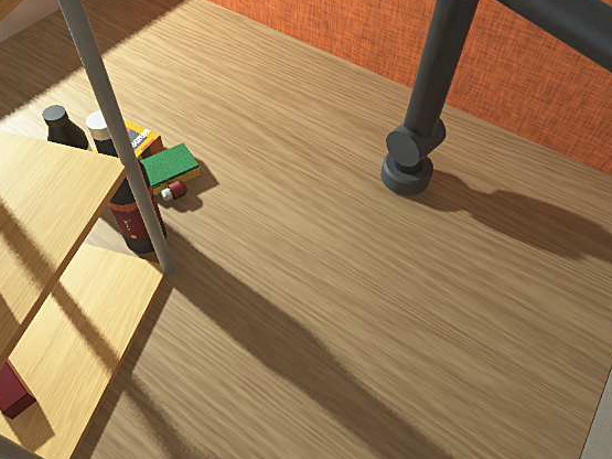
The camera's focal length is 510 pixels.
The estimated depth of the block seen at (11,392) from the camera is 573 mm.
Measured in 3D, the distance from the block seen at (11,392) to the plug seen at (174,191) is 338 mm.
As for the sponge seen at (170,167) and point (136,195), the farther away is the sponge seen at (170,167).
